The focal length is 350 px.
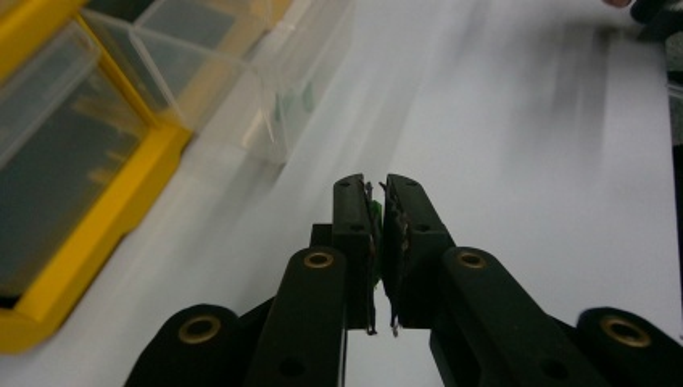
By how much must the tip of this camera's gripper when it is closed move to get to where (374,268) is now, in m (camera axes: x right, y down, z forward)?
(-0.002, 0.011, -0.029)

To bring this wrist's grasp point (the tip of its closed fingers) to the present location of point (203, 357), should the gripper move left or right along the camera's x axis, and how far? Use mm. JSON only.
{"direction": "left", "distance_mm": 31}

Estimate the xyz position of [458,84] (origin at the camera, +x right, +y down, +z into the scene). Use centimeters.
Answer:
(9.2, -8.6, 27.6)

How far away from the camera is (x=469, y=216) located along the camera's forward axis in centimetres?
22.8

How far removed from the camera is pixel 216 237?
21.7cm

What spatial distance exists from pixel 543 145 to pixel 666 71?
5.57 inches

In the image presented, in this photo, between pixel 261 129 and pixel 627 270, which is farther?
pixel 627 270

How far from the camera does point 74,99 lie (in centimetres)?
16.5

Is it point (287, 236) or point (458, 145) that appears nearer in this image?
point (287, 236)

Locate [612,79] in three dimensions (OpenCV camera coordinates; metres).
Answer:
(0.220, -0.093, 0.281)

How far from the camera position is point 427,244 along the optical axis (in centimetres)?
7.9

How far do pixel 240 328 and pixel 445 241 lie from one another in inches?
1.84

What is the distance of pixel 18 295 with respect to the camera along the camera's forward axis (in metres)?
0.172

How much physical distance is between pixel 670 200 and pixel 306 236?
0.812ft

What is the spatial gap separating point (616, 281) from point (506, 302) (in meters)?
0.209

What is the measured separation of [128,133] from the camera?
0.205 meters

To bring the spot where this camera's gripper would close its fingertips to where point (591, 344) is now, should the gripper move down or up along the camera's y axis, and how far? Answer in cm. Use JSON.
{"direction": "down", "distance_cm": 1.7}

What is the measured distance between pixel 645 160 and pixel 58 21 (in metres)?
0.353

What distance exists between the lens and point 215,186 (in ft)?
0.763

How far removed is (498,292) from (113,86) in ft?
0.673

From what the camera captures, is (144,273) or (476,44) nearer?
(144,273)

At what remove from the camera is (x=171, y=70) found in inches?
6.45

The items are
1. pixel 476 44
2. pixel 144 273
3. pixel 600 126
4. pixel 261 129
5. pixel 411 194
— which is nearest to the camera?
pixel 411 194

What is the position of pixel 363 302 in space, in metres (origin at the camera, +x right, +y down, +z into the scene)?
(0.005, 0.025, 0.082)

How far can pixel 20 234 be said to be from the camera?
0.163m

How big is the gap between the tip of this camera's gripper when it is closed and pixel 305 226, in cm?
11.4

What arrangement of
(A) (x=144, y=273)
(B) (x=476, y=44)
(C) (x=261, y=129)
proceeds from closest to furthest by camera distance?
(C) (x=261, y=129)
(A) (x=144, y=273)
(B) (x=476, y=44)
